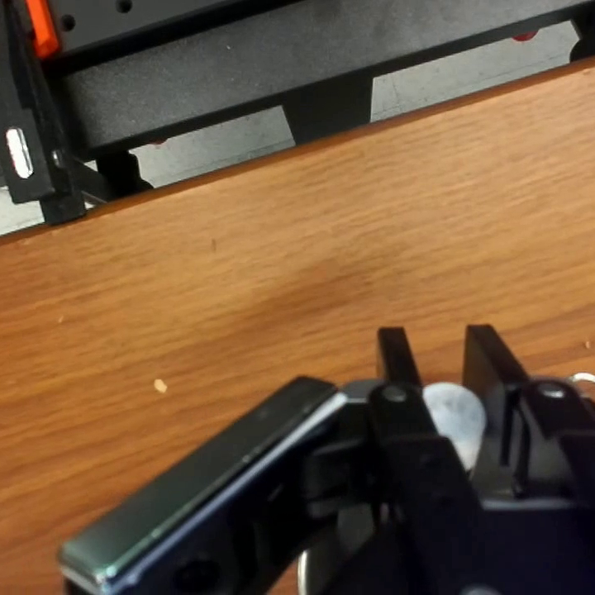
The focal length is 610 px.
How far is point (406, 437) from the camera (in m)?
0.10
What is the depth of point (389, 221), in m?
0.23
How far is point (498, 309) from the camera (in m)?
0.23
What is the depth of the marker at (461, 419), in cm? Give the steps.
True size ≈ 2.0 cm
Opposite edges: (442, 381), (479, 455)
Size in the image = √((479 - 442)² + (455 - 381)²) = 83 px
Distance = focal length × true size / size in the image = 610 × 2.0 / 83 = 14.7 cm
